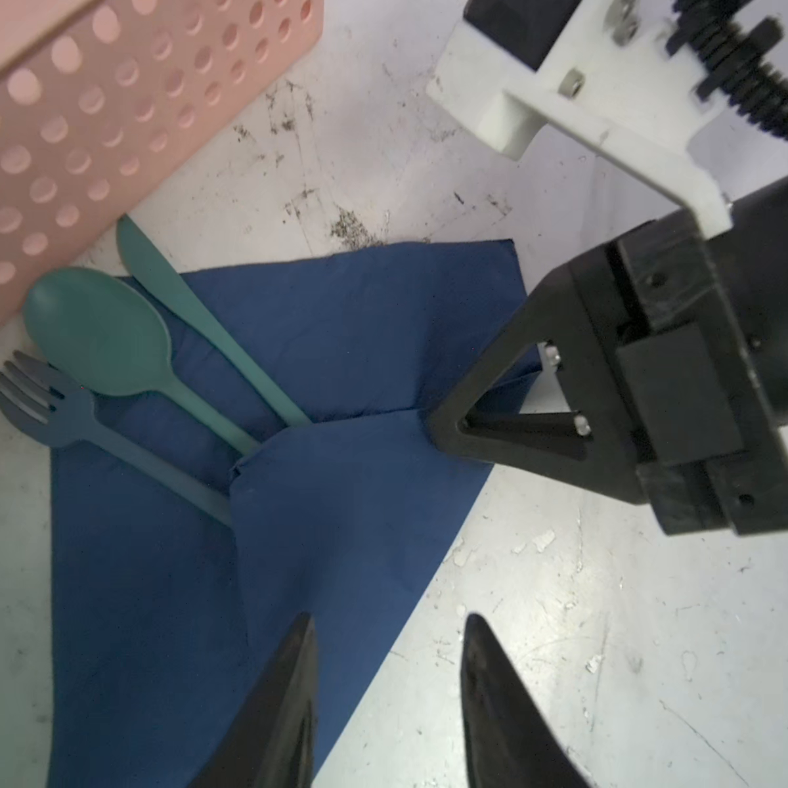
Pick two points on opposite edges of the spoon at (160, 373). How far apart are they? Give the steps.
True size ≈ 9.5 cm
Endpoints: (33, 285), (252, 436)
Apparent size = √((252 − 33)² + (436 − 285)²) = 266 px
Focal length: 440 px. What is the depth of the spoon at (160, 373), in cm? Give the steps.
Depth = focal length × true size ÷ apparent size = 440 × 9.5 ÷ 266 = 15.7 cm
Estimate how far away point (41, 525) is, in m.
0.165
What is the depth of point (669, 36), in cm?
10.9
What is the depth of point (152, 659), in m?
0.157
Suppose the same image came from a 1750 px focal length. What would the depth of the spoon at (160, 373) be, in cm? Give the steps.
Depth = focal length × true size ÷ apparent size = 1750 × 9.5 ÷ 266 = 62.5 cm
